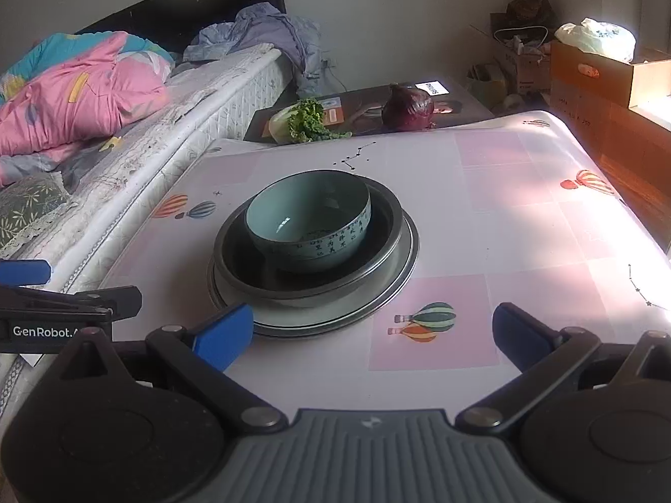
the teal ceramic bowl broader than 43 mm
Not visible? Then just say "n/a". Yes
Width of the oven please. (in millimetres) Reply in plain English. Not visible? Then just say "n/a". n/a
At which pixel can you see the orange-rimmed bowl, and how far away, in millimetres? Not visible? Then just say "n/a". n/a
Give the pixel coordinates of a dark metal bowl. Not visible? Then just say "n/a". (386, 218)
